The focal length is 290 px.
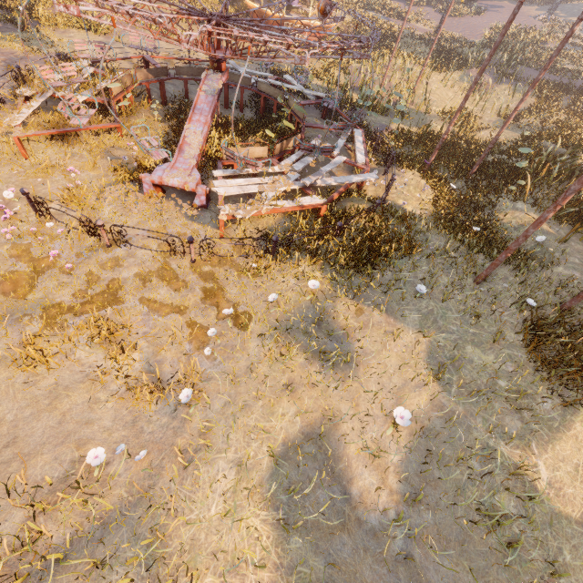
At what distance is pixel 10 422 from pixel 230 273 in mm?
4585

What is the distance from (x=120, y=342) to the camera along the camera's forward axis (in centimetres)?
550

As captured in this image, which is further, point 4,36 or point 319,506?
point 4,36

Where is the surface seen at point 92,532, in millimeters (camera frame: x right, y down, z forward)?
(-2509, 3037, 3674)

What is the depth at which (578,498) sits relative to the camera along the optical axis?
490 cm

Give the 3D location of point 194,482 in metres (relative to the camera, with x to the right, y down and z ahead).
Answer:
(-1.42, 2.80, 4.27)

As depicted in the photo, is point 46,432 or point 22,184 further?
point 22,184

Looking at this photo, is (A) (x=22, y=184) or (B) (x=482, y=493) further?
(A) (x=22, y=184)

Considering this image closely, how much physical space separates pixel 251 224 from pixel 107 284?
391 cm

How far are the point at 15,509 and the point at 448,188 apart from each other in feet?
51.3

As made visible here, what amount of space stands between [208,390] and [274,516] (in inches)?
89.8

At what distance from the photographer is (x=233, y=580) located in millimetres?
3727

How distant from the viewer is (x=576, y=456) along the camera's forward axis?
5.29m

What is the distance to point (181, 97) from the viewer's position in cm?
1280

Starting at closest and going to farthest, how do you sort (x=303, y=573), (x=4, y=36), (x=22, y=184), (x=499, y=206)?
(x=303, y=573)
(x=22, y=184)
(x=499, y=206)
(x=4, y=36)

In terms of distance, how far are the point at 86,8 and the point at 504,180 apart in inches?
569

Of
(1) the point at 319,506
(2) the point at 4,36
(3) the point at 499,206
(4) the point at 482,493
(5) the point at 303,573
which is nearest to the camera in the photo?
(5) the point at 303,573

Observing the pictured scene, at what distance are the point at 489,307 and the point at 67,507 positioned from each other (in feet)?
29.1

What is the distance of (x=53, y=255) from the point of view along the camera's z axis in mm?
6176

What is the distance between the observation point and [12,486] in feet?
13.3

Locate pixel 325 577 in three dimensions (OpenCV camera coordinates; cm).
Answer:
(47, 395, 402)

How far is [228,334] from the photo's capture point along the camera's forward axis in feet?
20.3

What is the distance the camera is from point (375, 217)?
30.2ft
